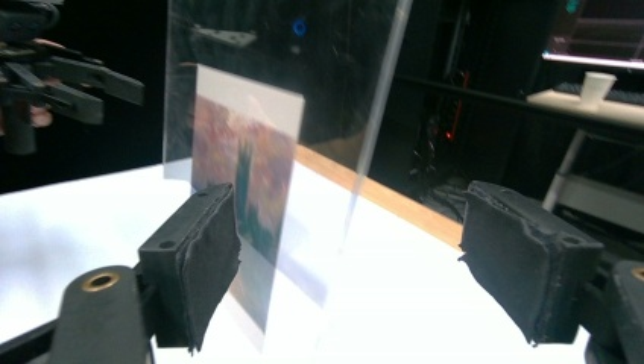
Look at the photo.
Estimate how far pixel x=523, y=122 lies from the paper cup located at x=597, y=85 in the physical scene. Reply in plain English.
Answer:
Around 26.2 inches, point to point.
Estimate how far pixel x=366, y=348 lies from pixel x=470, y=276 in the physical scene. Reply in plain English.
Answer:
Around 7.2 inches, point to point.
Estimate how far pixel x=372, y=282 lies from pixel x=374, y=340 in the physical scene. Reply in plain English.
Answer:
Around 3.2 inches, point to point.
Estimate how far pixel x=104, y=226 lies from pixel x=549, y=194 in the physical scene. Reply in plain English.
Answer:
Around 68.5 inches, point to point.
